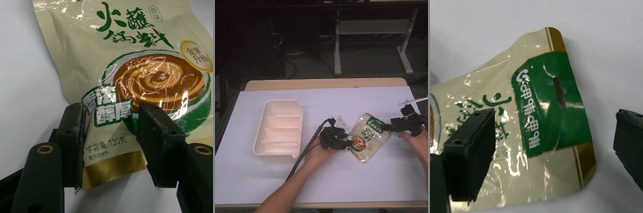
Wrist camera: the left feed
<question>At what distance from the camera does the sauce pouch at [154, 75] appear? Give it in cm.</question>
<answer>Roughly 11.9cm.</answer>
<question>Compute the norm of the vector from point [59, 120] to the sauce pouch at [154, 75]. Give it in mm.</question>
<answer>Roughly 65mm.</answer>
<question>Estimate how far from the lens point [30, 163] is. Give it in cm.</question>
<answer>Roughly 5.9cm.</answer>
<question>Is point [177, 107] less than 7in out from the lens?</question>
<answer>Yes.</answer>
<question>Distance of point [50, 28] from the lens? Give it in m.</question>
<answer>Roughly 0.143m.</answer>
